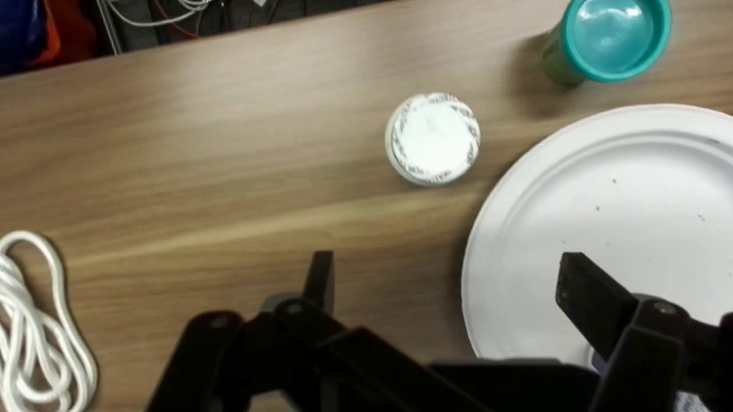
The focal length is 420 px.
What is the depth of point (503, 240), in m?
0.275
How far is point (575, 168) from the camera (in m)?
0.264
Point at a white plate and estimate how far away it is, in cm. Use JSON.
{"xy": [617, 192], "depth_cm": 26.6}
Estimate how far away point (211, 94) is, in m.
0.273
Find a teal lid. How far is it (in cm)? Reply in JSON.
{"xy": [617, 30], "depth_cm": 20.6}
